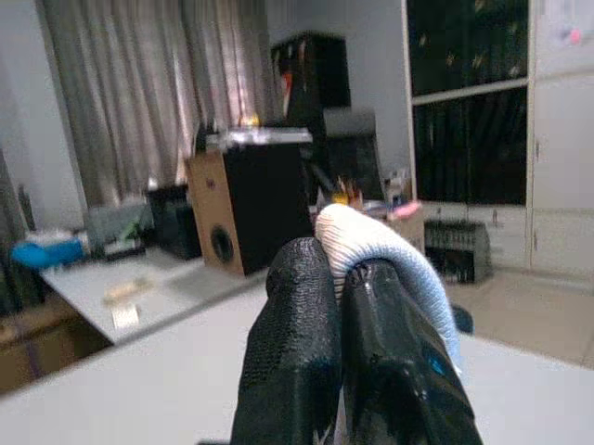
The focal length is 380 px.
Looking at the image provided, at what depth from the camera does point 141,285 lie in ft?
3.29

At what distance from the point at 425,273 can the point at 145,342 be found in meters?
0.78

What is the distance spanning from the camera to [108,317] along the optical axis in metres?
0.87

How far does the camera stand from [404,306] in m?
0.07

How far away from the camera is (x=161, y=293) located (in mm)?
949

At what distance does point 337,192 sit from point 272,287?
1164 millimetres

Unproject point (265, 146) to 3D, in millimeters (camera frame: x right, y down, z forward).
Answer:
(-86, -191, 964)

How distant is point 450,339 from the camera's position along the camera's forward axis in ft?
0.28

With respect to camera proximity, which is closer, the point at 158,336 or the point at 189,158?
the point at 158,336

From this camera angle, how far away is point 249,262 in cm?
97.2

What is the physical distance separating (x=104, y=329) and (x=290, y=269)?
2.869 ft

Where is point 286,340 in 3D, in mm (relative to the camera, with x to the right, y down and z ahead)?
(-2, 20, 62)

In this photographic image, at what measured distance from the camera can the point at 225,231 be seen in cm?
97.8

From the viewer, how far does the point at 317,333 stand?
0.06 m

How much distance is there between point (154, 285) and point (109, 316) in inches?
6.18
